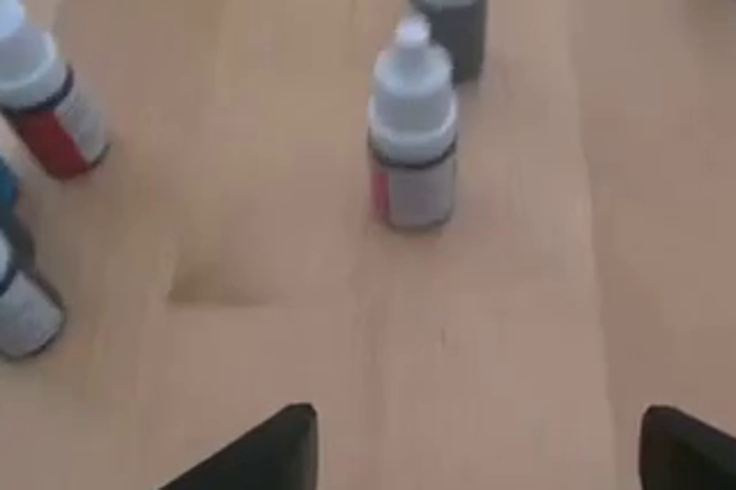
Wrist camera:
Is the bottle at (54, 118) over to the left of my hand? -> yes
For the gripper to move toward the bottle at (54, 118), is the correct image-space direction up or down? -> up
